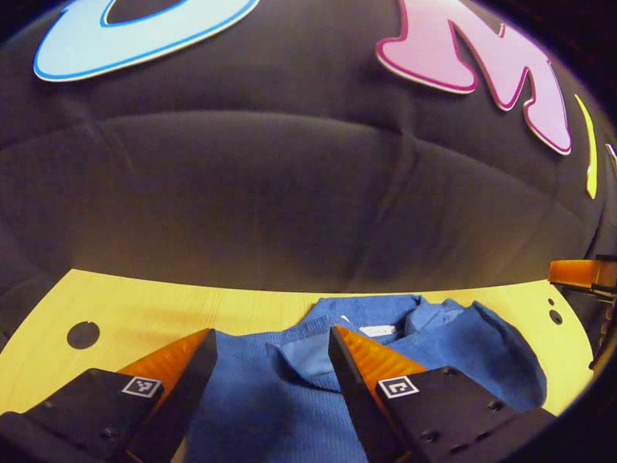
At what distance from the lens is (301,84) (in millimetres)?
150

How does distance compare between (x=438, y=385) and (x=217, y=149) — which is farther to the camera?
(x=217, y=149)

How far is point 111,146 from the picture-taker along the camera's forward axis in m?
0.156

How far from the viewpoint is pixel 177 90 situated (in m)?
0.138

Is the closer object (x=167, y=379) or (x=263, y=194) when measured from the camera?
(x=167, y=379)

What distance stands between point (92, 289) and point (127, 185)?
0.214 metres

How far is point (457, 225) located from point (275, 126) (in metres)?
0.234

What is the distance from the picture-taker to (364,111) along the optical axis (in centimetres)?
16.8

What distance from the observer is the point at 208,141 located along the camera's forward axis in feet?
0.564

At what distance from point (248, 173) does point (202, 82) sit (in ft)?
0.315

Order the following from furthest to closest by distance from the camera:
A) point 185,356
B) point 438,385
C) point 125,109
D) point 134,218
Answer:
point 134,218 → point 125,109 → point 185,356 → point 438,385

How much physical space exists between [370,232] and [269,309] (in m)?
0.160

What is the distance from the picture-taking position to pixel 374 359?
0.103 meters

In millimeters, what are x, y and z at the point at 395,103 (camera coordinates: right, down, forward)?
(73, -116, 163)

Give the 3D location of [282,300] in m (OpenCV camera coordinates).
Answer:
(-0.032, 0.102, 0.304)

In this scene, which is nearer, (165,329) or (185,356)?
(185,356)

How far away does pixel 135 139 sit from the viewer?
15.7 centimetres

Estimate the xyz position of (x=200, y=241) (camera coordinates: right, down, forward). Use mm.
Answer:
(-113, 11, 239)

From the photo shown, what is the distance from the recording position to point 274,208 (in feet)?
0.728

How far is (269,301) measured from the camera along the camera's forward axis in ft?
0.981

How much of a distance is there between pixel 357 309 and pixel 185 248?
0.751 ft

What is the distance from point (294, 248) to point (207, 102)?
18.0cm

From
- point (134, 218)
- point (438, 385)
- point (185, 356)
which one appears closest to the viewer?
point (438, 385)
